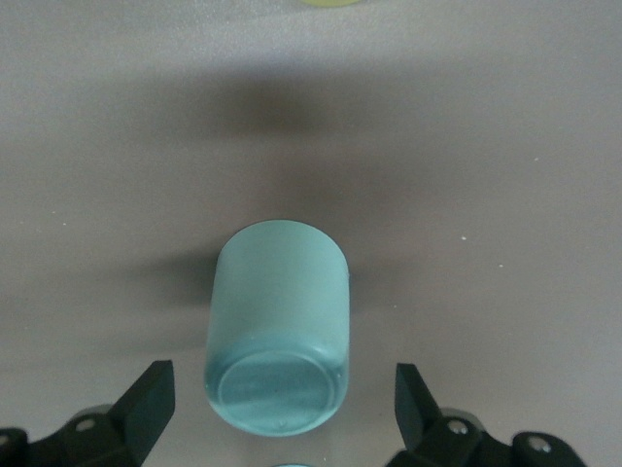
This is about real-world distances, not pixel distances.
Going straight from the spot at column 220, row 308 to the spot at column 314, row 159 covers 8.5 centimeters.
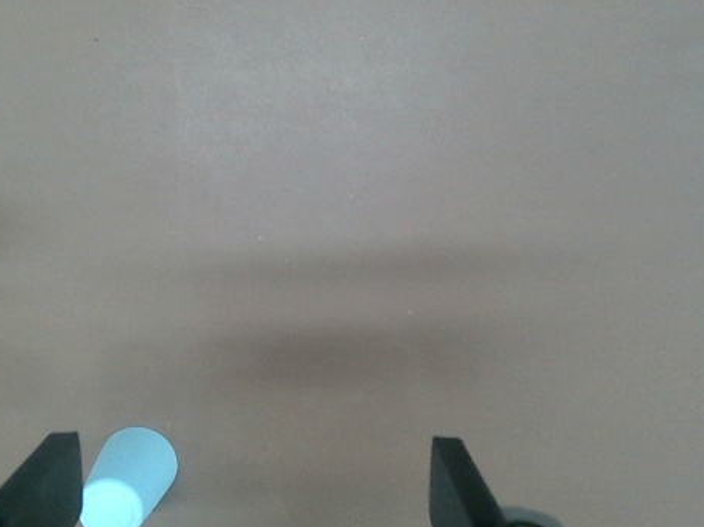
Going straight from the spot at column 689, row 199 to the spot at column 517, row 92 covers 18.5 centimeters.
